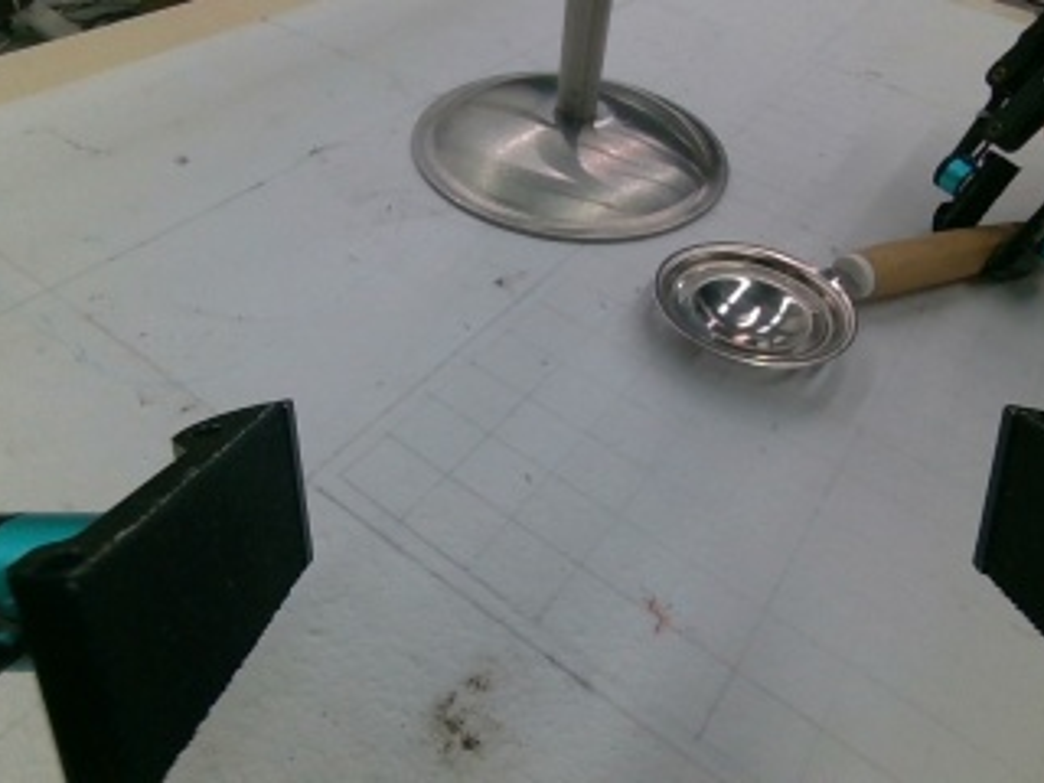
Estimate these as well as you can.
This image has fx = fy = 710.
From this photo, how wide is the handle at 898,269? Answer: 21 mm
Depth of the handle at 898,269 from the viewer? Answer: 273 mm
